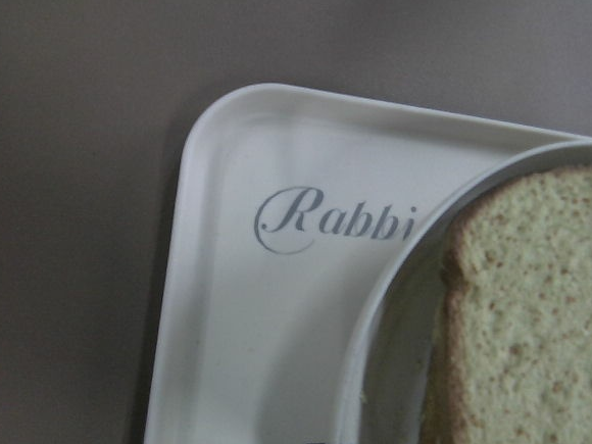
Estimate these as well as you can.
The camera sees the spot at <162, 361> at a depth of 169 mm.
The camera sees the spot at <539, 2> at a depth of 235 mm.
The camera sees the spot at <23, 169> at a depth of 171 mm.
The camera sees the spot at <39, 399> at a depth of 161 mm.
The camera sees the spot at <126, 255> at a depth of 174 mm.
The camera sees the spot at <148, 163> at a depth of 181 mm.
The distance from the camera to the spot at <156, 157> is 182 mm.
